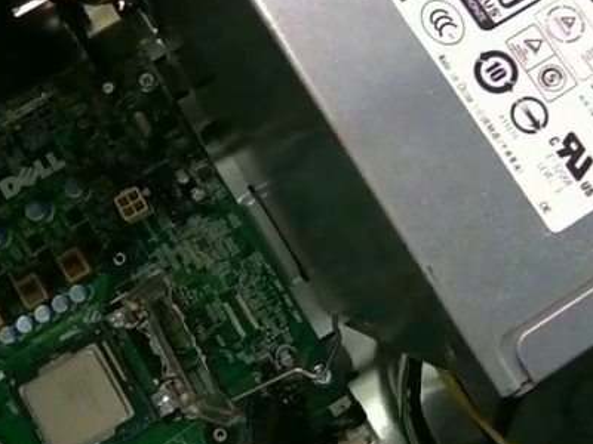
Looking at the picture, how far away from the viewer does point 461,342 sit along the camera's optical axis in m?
0.090

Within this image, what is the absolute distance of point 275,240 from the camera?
0.232 m

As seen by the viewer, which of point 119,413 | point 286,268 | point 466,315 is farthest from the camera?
point 286,268

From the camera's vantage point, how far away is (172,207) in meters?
0.225

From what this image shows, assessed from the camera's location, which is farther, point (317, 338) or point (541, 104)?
point (317, 338)

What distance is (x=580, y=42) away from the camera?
0.308 feet

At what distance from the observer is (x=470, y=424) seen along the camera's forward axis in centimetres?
24.1

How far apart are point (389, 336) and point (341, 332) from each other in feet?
0.300

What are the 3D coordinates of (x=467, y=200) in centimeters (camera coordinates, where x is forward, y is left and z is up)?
(9.0, -2.5, 0.3)

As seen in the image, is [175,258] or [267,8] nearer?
[267,8]

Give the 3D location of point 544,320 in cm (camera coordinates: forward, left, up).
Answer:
(8.9, -3.6, -1.4)

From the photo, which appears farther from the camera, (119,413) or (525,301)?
(119,413)

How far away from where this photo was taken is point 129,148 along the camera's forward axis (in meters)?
0.226

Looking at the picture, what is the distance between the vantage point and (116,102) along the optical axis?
227 mm

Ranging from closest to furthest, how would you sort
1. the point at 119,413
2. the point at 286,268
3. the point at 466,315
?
the point at 466,315
the point at 119,413
the point at 286,268

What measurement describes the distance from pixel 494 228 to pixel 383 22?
3.6 centimetres

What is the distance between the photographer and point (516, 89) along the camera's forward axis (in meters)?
0.092

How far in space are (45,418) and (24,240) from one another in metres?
0.066

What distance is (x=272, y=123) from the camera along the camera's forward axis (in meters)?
0.130

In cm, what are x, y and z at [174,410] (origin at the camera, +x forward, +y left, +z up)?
(21.8, 4.6, -7.0)

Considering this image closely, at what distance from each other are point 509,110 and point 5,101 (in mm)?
201

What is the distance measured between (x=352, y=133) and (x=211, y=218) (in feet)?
0.475
